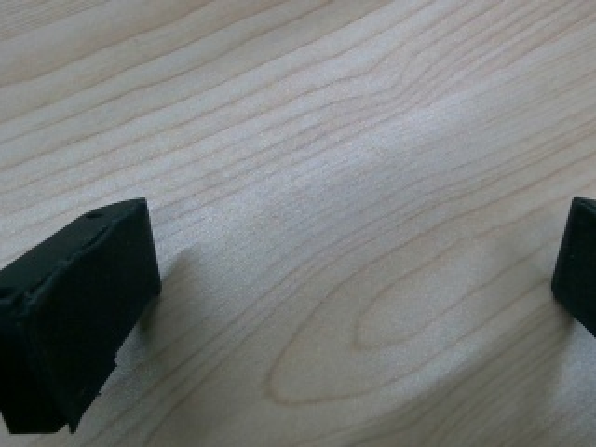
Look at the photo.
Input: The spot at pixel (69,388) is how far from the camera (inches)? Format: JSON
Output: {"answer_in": 2.5}
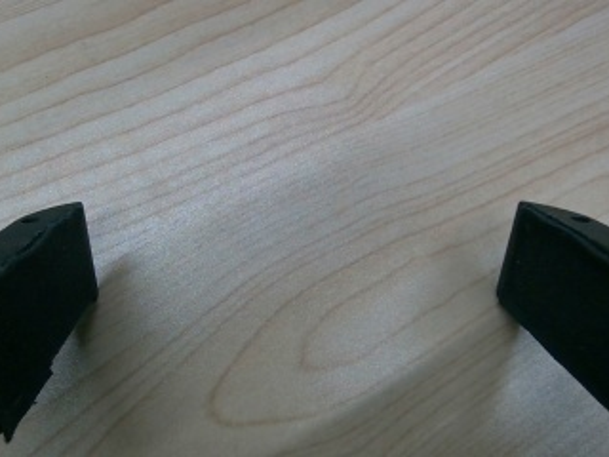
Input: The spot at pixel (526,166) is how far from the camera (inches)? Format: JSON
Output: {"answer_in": 4.6}
